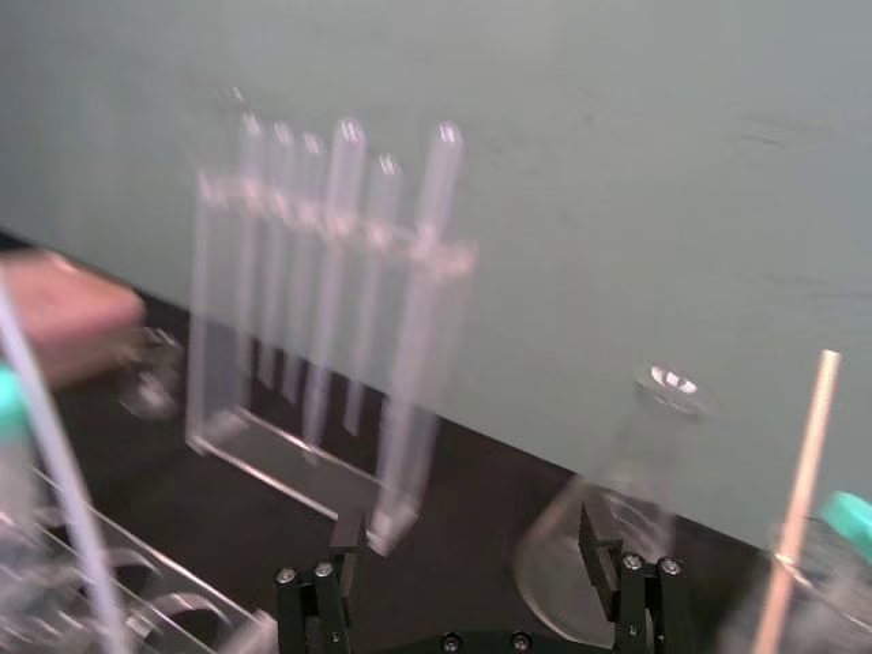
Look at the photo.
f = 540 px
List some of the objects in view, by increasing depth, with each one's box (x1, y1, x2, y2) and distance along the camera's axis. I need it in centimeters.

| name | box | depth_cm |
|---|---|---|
| glass beaker | [713, 493, 872, 654] | 23.4 |
| wooden stick | [752, 350, 841, 654] | 25.5 |
| white plastic tube | [304, 120, 367, 447] | 26.2 |
| white plastic tube | [373, 124, 463, 533] | 29.8 |
| glass beaker | [514, 365, 714, 646] | 30.2 |
| white plastic tube | [236, 113, 264, 406] | 33.8 |
| glass beaker | [120, 327, 184, 420] | 38.6 |
| pink box | [0, 249, 144, 387] | 40.5 |
| clear test tube rack | [187, 114, 478, 555] | 75.8 |

